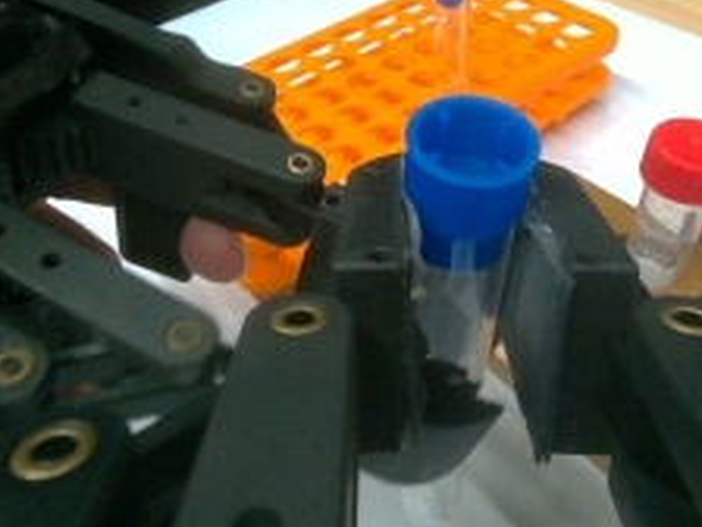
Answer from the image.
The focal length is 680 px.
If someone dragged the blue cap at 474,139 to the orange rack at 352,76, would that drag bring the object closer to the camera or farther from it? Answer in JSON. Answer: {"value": "farther"}
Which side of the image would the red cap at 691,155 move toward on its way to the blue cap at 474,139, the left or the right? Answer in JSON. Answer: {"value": "left"}
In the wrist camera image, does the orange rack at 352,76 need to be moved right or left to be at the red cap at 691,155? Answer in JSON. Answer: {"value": "right"}
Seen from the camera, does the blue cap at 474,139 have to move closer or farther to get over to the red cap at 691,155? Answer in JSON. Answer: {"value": "farther"}
